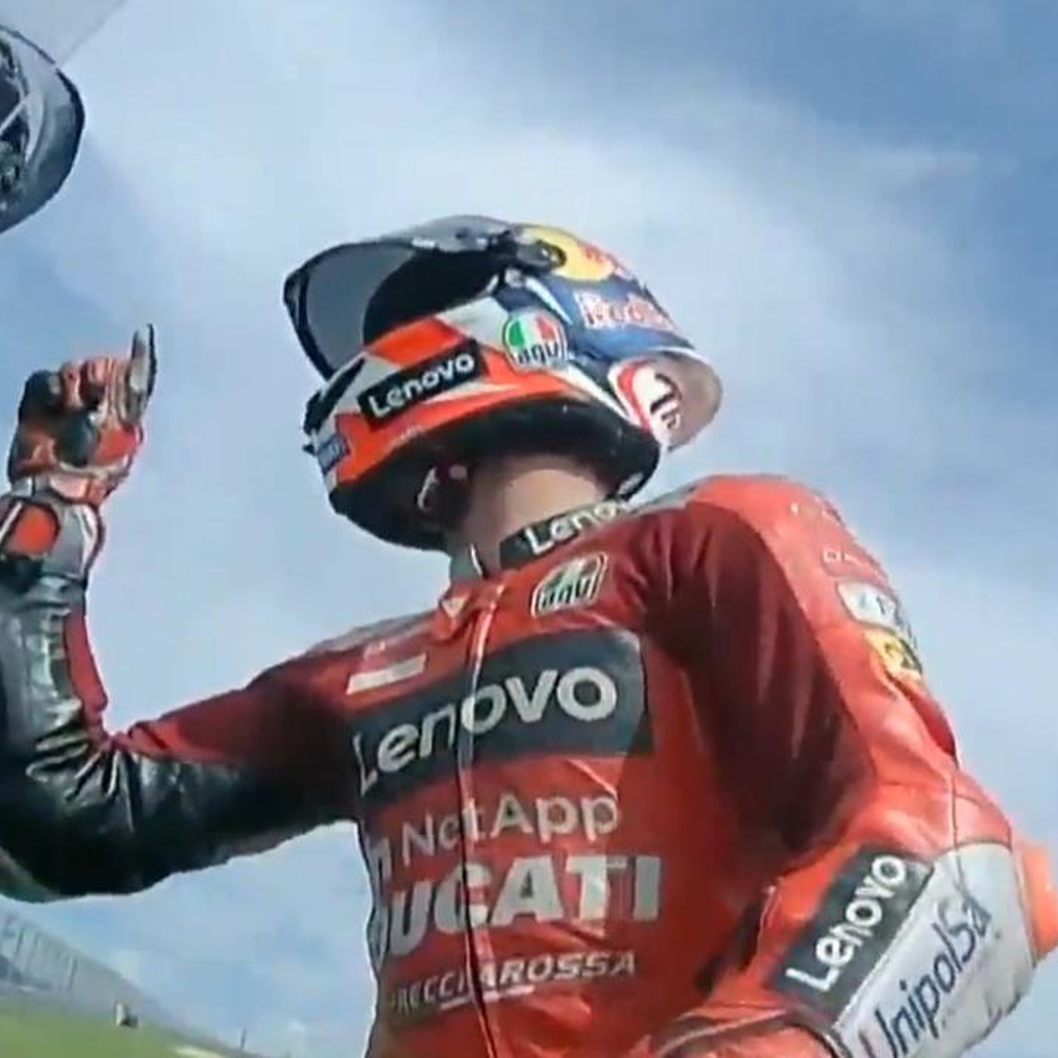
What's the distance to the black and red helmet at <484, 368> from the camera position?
about 3.63 m
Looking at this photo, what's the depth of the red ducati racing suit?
about 3.37 m
